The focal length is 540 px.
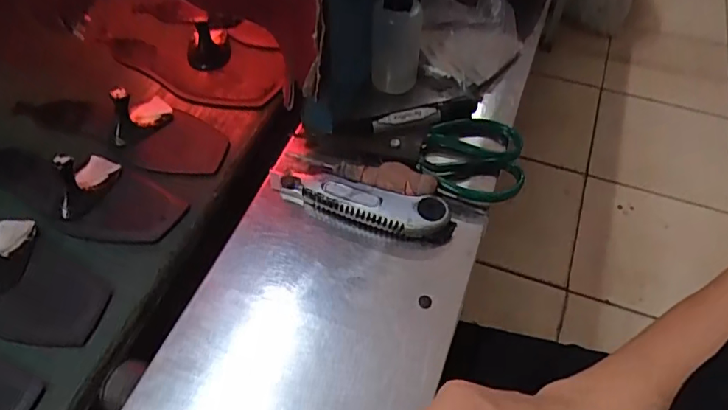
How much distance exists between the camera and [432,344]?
0.41 meters

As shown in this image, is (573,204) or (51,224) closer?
(51,224)

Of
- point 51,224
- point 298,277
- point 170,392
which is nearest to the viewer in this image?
point 170,392

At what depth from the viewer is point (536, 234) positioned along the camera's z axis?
1455mm

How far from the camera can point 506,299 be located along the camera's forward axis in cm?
138.9

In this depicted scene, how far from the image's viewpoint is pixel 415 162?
1.662 feet

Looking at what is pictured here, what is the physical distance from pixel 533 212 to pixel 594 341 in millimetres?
370

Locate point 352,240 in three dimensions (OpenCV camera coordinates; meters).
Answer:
(-0.010, 0.030, 0.474)

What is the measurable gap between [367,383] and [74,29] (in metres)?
0.46

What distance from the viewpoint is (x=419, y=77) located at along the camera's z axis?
581 mm

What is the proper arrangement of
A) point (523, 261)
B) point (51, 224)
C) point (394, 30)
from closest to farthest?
point (51, 224) → point (394, 30) → point (523, 261)

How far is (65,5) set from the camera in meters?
0.53

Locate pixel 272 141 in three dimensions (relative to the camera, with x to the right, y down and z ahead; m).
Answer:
(-0.091, -0.063, 0.539)

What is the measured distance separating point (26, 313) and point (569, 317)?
1.28m

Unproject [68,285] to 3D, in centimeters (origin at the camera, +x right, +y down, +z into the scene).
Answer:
(-24.4, 6.6, 45.1)

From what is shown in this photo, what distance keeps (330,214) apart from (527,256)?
107.5 cm

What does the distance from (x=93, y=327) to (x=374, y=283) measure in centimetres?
22.4

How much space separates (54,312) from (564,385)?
15.06 inches

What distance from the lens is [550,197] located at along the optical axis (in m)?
1.50

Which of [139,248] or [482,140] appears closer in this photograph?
[139,248]

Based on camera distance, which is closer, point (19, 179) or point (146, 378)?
point (146, 378)

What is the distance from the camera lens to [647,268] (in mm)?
1345

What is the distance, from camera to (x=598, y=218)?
150.4 centimetres
